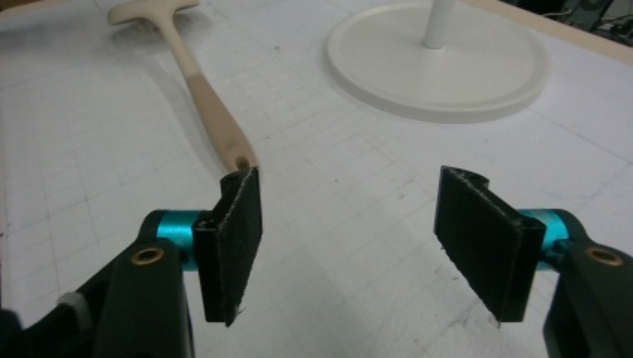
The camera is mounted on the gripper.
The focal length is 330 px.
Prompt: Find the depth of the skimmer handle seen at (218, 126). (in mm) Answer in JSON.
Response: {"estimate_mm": 240}

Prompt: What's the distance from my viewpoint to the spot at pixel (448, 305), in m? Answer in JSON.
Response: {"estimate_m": 0.166}

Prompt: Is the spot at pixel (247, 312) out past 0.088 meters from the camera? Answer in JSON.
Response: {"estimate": true}

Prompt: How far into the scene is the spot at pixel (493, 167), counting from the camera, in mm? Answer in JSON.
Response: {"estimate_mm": 225}

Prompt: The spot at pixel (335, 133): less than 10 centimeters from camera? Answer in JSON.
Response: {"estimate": false}

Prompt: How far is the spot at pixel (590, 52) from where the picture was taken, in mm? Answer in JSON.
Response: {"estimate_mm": 318}

